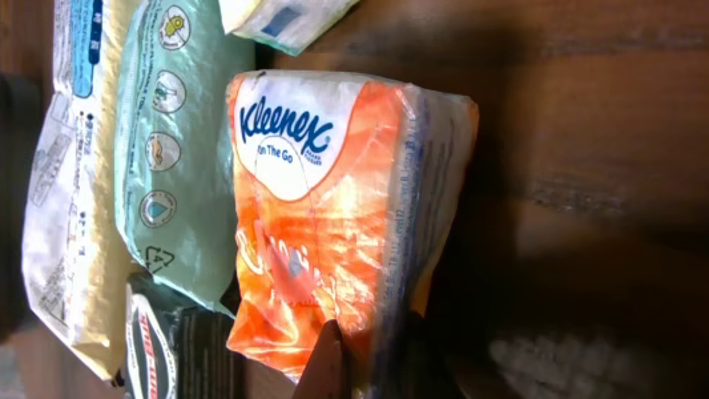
Checking: how far is pixel (185, 329) from pixel (343, 277), in inches? Round it. Answer in a sentence.
Answer:
It's about 4 in.
Pixel (434, 67) is how far from the camera, in inches? Round it. Answer in a sentence.
Answer:
That's 4 in.
From where this photo was taken, how far away is pixel (44, 270), in inches? Round it. Tell me briefly.
Answer:
About 9 in.
Does pixel (366, 350) fall at a range of less than 1.2 in from the camera?
Answer:
No
How far from the camera would you say pixel (250, 92) is, in inches? Round it. Answer in a sentence.
Answer:
It's roughly 4 in from the lens.
Depth reading at pixel (200, 278), in inches? Round it. Tell me briefly.
Answer:
5 in, roughly.
What's the spatial distance between pixel (434, 67) and pixel (200, 278), in inches? Round it. Tell me briefly.
Answer:
Roughly 4 in in a straight line.
